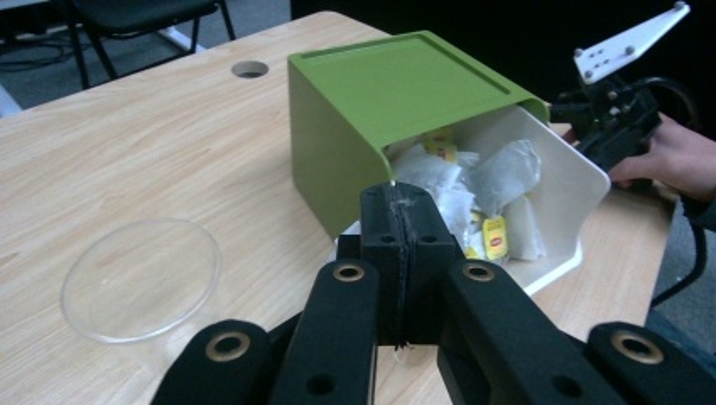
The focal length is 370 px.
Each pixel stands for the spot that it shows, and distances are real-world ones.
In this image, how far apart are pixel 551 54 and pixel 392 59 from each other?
694mm

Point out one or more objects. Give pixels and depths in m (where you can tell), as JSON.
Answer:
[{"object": "green box", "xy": [380, 93], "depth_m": 0.251}, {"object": "clear round disc", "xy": [139, 279]}, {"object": "white drawer", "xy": [583, 210], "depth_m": 0.251}]

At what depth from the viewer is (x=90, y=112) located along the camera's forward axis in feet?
1.34

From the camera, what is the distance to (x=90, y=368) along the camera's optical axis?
23.2cm

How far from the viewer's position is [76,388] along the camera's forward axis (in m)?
0.22

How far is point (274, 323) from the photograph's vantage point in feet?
0.86

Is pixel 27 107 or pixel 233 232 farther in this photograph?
pixel 27 107

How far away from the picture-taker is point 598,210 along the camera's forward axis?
37.4cm

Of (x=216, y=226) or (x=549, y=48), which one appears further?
(x=549, y=48)

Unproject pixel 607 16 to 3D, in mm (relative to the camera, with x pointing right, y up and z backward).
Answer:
(481, 362, -702)

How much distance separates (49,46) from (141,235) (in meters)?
2.07

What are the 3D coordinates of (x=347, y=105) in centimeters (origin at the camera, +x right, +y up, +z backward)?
(-0.7, 6.1, -23.0)

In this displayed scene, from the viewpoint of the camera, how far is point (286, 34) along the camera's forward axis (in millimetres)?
583

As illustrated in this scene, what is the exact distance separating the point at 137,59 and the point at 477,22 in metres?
1.47

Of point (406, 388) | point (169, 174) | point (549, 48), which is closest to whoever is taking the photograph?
point (406, 388)

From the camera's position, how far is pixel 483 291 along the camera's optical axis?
69mm

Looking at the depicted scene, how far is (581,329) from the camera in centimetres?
28.1

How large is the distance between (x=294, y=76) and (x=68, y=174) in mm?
247
